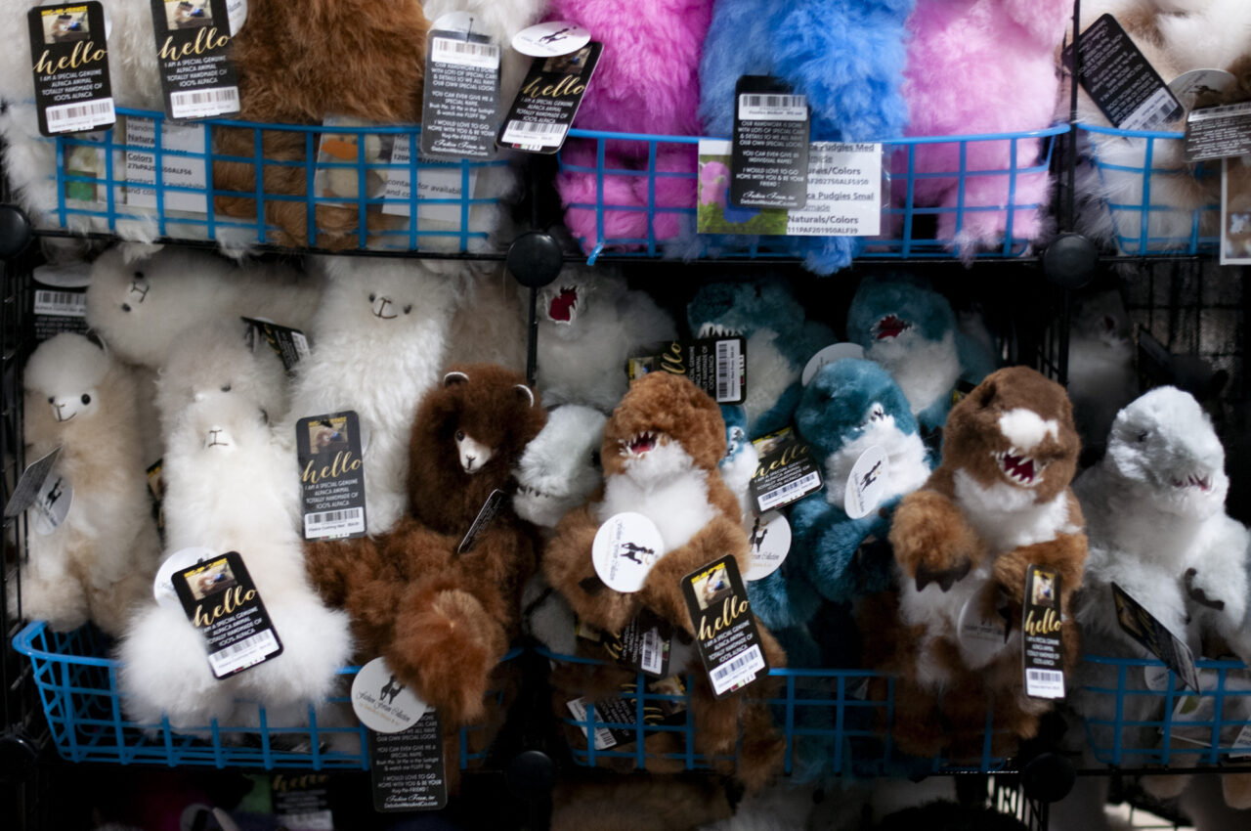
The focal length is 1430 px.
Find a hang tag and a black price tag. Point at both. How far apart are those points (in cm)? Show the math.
Hang tag: pixel (1042, 634), depth ~ 98.1 cm
Black price tag: pixel (724, 626), depth ~ 99.1 cm
Gap across the image ~ 21.7 cm
Depth gap = 99.1 - 98.1 = 1.0 cm
Straight-line distance = sqrt(gap across the image**2 + depth gap**2) = sqrt(21.7**2 + 1.0**2) = 21.7 cm
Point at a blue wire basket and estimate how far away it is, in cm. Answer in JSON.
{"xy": [667, 188], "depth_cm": 103.9}
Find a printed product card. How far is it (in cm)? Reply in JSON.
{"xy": [827, 195], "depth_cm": 100.8}
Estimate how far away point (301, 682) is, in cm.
101.2
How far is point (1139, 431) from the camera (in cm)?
103.7
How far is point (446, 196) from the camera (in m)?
1.04
